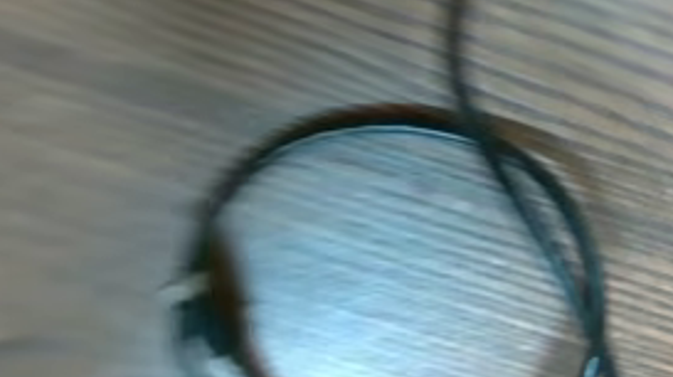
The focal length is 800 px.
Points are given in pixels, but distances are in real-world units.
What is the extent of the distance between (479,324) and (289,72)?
87mm

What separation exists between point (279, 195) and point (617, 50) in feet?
0.30

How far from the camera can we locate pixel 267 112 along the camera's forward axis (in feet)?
0.67

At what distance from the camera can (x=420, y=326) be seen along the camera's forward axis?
0.734 ft

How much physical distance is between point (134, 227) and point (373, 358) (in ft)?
0.25

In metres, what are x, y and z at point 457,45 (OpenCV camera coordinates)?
(0.029, -0.034, 0.190)

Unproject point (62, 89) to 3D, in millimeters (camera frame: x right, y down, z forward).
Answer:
(-67, -24, 207)

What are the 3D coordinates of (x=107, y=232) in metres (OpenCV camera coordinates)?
(-0.061, 0.012, 0.222)

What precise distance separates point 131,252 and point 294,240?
0.04 m

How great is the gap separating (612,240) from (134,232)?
0.13 m

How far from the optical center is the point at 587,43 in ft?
0.61

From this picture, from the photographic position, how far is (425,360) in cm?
22.8

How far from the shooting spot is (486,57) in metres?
0.19

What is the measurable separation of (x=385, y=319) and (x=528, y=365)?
44 mm

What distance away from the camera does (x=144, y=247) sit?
22.3 cm

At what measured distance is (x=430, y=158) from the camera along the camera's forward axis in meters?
0.20

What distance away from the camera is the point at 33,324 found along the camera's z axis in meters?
0.24

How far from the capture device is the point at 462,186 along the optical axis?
20.5 centimetres
